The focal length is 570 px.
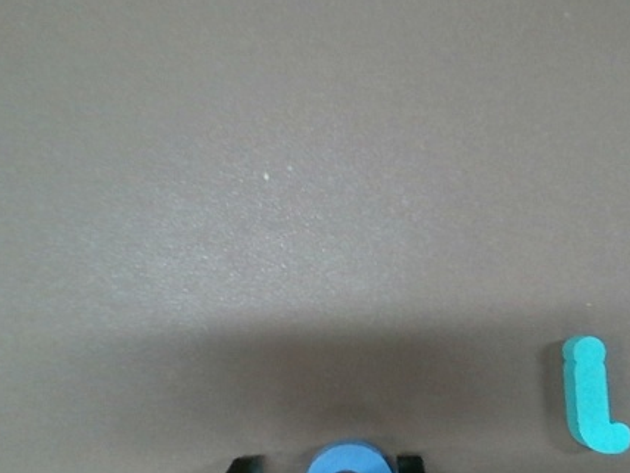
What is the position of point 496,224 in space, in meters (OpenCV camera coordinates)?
(0.053, -0.003, 0.164)

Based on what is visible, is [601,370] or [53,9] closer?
[601,370]

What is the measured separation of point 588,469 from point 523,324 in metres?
0.046

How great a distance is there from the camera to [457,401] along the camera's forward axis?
0.158m

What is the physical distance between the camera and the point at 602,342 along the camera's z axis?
0.522ft

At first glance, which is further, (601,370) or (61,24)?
(61,24)

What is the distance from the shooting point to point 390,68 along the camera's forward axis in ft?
0.558

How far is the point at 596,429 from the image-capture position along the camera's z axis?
0.149 m

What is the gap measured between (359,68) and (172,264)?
78mm

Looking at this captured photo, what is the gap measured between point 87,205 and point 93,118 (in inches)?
0.98

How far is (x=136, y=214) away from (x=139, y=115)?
0.093 ft

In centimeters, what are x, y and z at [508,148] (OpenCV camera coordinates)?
(5.7, -2.6, 16.7)

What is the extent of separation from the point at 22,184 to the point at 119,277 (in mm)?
38

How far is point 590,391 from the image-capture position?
0.151 metres

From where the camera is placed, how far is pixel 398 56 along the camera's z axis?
171mm

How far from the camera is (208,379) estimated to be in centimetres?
15.9

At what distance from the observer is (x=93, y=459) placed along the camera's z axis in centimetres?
15.7

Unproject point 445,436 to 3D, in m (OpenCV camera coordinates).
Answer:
(0.037, 0.057, 0.156)

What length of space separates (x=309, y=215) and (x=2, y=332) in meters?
0.090

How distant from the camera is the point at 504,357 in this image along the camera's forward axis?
0.159 m
